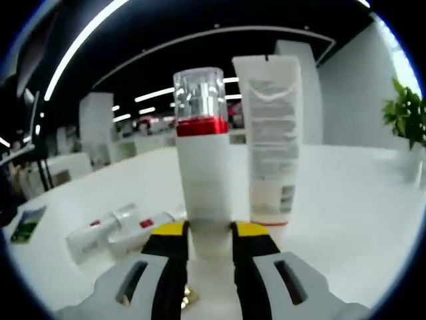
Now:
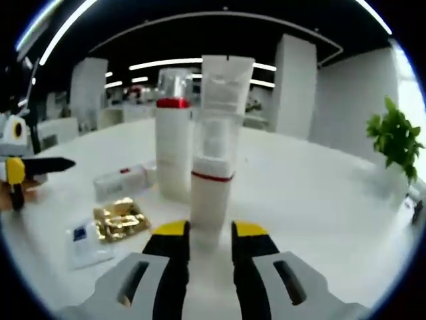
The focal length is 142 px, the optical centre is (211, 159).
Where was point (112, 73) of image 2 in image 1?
[119, 107]
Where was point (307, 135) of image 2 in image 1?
[321, 139]
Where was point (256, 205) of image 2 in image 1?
[313, 236]
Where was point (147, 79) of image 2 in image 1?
[154, 109]
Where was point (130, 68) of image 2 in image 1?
[135, 100]
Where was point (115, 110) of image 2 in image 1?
[127, 142]
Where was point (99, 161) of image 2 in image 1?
[113, 203]
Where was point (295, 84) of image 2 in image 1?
hidden
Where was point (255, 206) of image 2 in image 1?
[312, 237]
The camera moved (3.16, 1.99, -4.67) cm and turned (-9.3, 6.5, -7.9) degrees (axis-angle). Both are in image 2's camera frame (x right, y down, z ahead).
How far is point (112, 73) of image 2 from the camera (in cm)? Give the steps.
In image 1: (119, 107)
Lens distortion: too large to triangulate
Estimated depth: about 351.2 cm
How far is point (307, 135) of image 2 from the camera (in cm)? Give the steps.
In image 1: (321, 139)
Lens distortion: too large to triangulate
Estimated depth: about 225.7 cm
